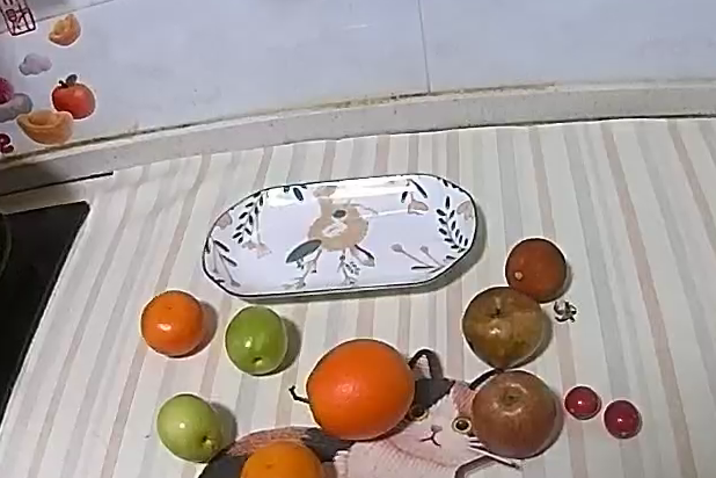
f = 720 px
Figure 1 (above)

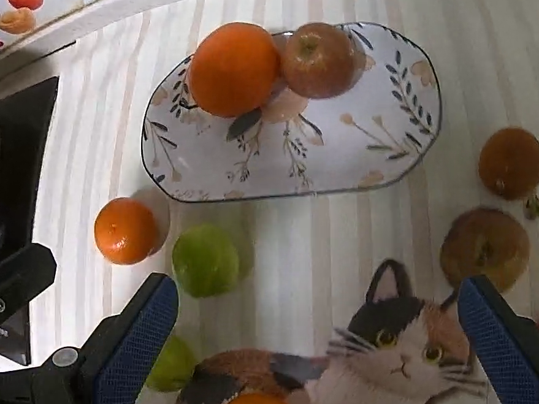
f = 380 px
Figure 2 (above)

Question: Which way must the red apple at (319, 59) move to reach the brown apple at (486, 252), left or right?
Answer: right

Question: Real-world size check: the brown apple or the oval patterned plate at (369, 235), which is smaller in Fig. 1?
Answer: brown apple

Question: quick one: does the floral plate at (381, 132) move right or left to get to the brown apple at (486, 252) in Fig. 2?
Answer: right

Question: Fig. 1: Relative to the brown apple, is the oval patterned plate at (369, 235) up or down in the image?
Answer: up

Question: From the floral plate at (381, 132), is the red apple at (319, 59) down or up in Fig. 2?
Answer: up

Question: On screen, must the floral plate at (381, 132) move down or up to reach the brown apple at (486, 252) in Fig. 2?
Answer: down

